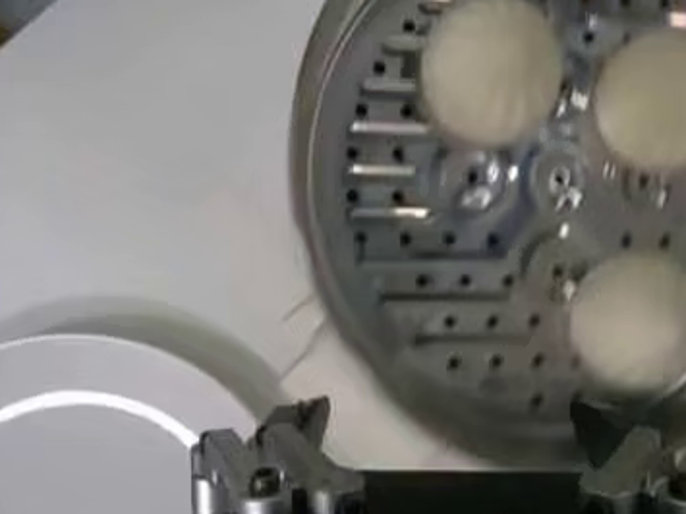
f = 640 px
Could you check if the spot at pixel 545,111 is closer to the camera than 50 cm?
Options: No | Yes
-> Yes
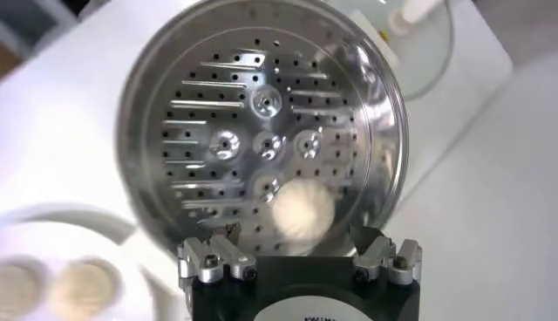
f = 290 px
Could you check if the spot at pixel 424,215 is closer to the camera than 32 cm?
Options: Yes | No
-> No
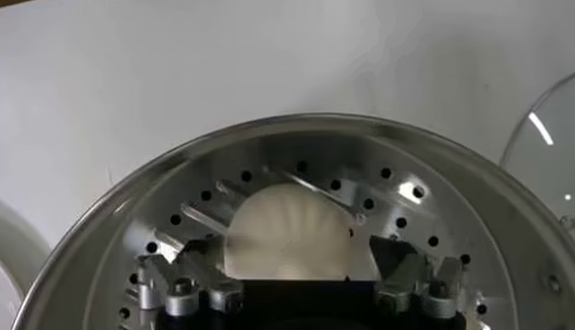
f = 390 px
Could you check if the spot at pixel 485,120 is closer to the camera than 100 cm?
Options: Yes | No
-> Yes
